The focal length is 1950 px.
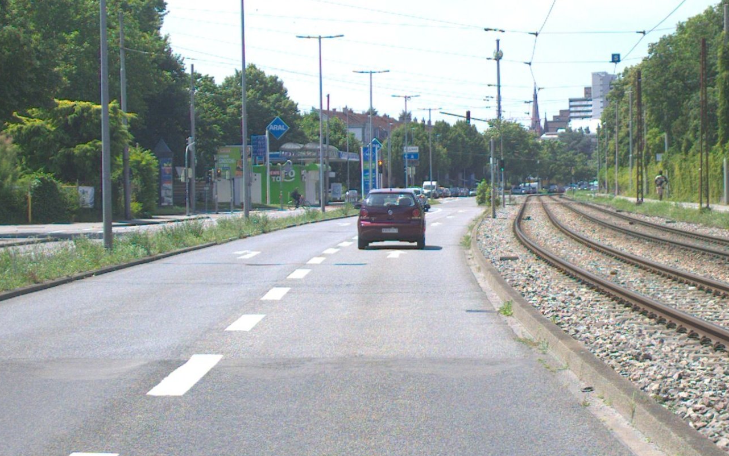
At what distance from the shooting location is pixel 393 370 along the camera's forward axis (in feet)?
54.3

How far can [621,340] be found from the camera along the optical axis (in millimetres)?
18093

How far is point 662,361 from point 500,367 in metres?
1.71

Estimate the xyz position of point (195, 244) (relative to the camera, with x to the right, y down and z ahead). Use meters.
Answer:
(-3.95, 0.38, 45.68)

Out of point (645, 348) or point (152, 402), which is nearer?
point (152, 402)

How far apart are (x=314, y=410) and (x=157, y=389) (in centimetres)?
170

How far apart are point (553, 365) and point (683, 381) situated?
3431 millimetres

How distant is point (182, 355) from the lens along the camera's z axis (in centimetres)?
1764

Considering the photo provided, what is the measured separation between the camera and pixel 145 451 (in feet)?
37.6

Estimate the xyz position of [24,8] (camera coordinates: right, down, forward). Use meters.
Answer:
(-13.08, -8.39, 75.10)

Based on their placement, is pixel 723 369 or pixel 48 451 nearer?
pixel 48 451

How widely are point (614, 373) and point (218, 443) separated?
12.8 ft

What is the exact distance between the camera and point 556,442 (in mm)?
11799

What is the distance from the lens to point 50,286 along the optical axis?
28688 mm

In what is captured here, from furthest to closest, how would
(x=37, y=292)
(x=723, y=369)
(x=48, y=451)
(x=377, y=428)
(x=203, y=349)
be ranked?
(x=37, y=292) → (x=203, y=349) → (x=723, y=369) → (x=377, y=428) → (x=48, y=451)

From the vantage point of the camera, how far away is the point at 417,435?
40.0ft

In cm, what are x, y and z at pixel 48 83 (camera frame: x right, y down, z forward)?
(-1189, -537, 7333)

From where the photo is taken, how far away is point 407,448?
11.5 metres

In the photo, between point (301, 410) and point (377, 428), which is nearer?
point (377, 428)

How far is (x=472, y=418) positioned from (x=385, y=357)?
450cm

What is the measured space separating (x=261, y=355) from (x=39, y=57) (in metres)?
54.3

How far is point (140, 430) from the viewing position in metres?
12.2

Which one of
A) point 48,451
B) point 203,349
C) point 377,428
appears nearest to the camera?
point 48,451
